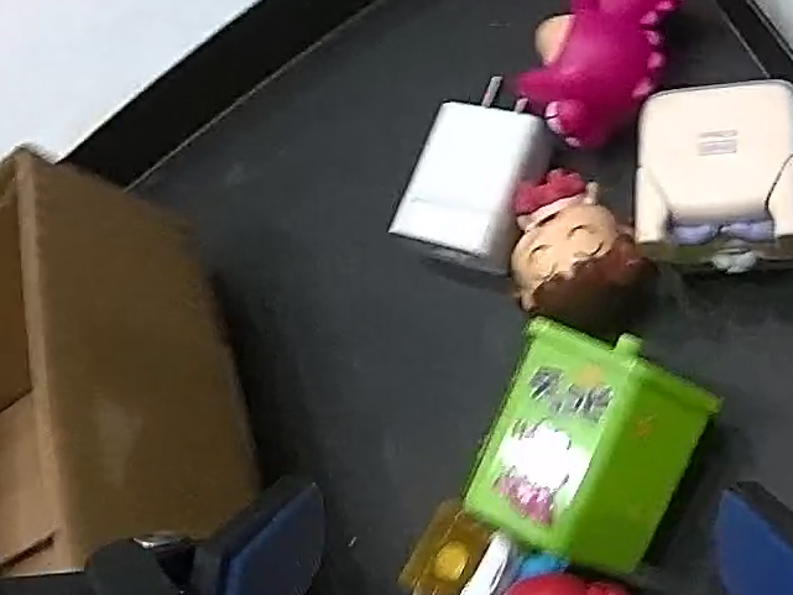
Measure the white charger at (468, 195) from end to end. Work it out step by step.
Real size ≈ 4.6 cm
Opposite edges: (444, 254), (504, 109)
Size in pixels = sqrt((504 - 444)^2 + (254 - 109)^2) = 157 px
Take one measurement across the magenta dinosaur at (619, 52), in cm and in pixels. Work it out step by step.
Real size ≈ 3.3 cm
Opposite edges: (560, 18), (662, 77)
Size in pixels = sqrt((662 - 560)^2 + (77 - 18)^2) = 118 px
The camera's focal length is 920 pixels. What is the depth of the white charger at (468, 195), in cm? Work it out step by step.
Distance from the camera = focal length * real size / size in pixels = 920 * 4.6 / 157 = 27.0 cm
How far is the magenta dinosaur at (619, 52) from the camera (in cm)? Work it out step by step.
Distance from the camera = focal length * real size / size in pixels = 920 * 3.3 / 118 = 25.7 cm
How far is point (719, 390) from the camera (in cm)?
23.1
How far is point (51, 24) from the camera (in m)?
0.462
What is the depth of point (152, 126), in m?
0.334
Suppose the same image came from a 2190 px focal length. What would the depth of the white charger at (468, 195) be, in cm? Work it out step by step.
Distance from the camera = focal length * real size / size in pixels = 2190 * 4.6 / 157 = 64.2 cm
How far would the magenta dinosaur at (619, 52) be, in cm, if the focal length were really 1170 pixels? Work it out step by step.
Distance from the camera = focal length * real size / size in pixels = 1170 * 3.3 / 118 = 32.7 cm
